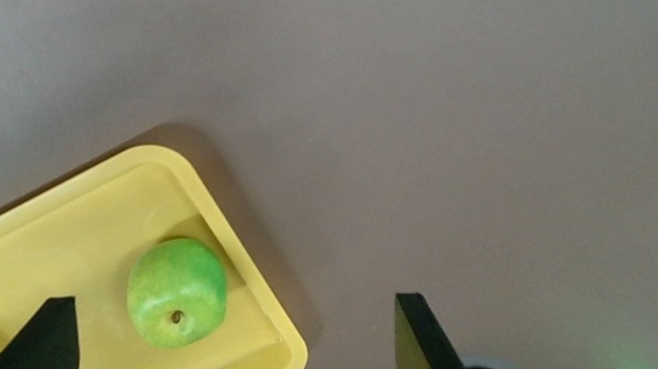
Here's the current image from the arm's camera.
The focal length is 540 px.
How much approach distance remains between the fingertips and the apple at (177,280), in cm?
Estimated 22.5 centimeters.
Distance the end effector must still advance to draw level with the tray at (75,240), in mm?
Approximately 282 millimeters.
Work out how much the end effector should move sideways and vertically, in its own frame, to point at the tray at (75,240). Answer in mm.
Shift 152 millimeters left and 83 millimeters down.
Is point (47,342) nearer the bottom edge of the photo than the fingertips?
Yes.
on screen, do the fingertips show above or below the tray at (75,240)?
In the camera image, the fingertips are below the tray at (75,240).
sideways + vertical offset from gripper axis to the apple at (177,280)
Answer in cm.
Move 5.7 centimeters left and 9.3 centimeters down.
